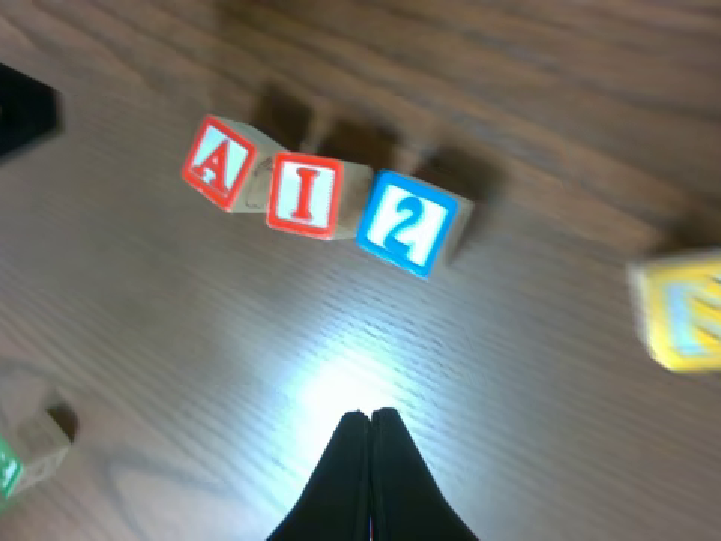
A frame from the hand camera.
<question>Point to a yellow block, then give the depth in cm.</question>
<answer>x=714, y=313, 14 centimeters</answer>
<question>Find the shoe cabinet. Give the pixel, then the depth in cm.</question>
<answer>The camera can't see the shoe cabinet from here.</answer>
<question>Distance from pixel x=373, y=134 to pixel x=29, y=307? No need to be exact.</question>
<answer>approx. 24 centimeters</answer>
